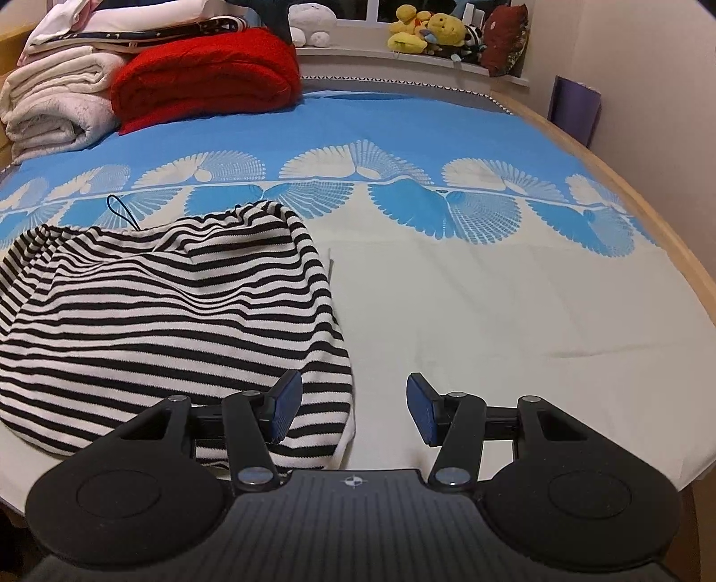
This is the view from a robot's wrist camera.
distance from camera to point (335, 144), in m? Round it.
0.64 m.
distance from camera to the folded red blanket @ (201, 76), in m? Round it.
0.68 m.
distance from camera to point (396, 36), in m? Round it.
1.05 m.
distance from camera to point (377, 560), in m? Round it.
0.04 m.
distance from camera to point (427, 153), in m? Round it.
0.64 m.
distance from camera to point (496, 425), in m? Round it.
0.08 m.
